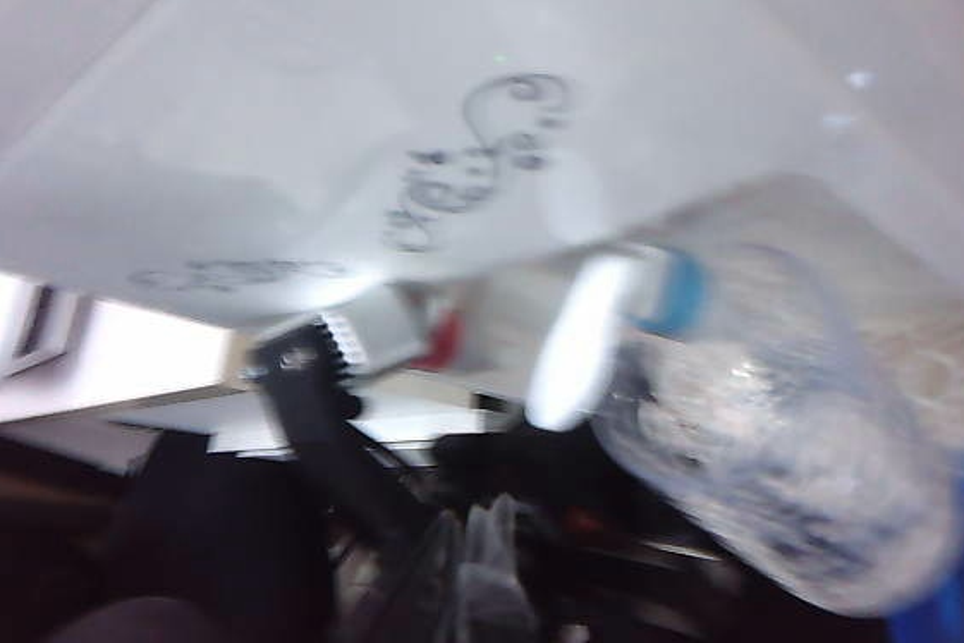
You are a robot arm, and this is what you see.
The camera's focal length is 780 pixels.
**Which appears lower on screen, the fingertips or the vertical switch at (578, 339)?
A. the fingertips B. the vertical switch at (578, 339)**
A

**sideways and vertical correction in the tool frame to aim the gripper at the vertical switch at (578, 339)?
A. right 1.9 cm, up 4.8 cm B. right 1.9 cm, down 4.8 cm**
B

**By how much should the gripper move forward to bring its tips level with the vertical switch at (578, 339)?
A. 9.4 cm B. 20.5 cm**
A

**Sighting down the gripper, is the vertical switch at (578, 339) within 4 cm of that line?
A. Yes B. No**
B

